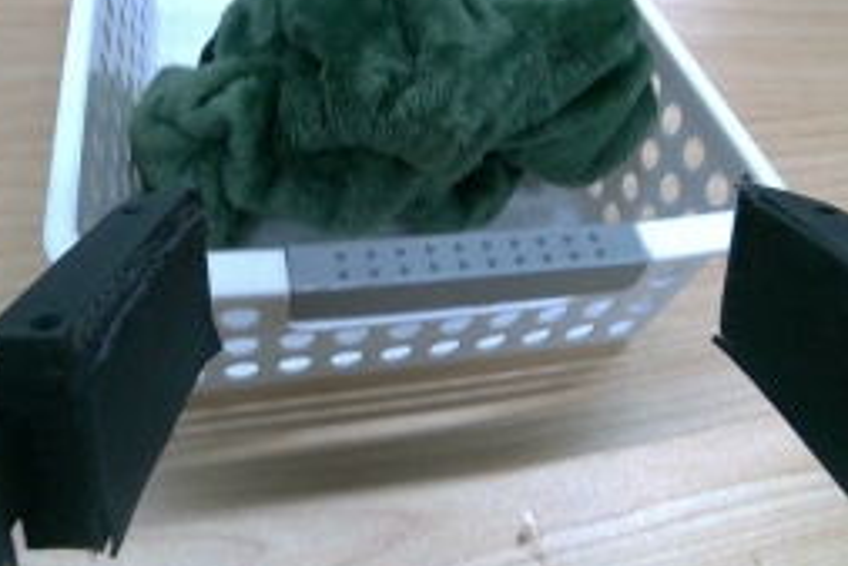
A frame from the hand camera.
At full length, the grey handle strip at (390, 276) measures close to 7.9 cm.
The depth of the basket is 16.2 cm.
When the grey handle strip at (390, 276) and the dark green fleece cloth are compared by distance to the camera, the closer is the grey handle strip.
The grey handle strip at (390, 276) is approximately 1.5 cm in width.
